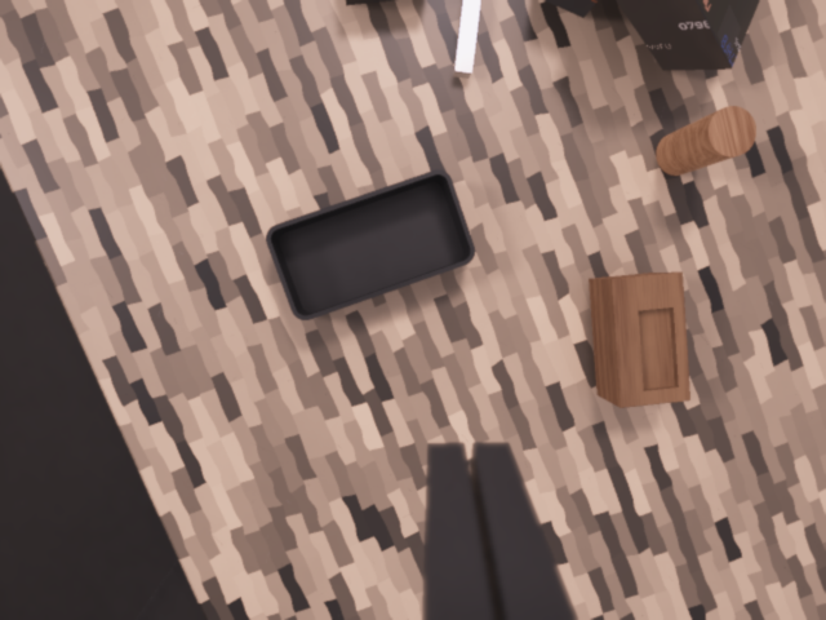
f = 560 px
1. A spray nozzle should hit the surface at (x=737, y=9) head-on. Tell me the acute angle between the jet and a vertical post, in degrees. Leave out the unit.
40
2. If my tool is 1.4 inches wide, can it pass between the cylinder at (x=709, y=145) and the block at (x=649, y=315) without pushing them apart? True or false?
true
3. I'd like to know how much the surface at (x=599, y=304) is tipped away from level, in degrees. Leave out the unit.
90
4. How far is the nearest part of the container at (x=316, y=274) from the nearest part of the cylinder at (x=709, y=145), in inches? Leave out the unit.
5.1
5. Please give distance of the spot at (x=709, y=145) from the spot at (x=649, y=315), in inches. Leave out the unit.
3.7
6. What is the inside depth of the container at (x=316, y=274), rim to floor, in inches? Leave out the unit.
1.1
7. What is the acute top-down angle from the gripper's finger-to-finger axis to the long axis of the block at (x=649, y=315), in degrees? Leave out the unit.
85
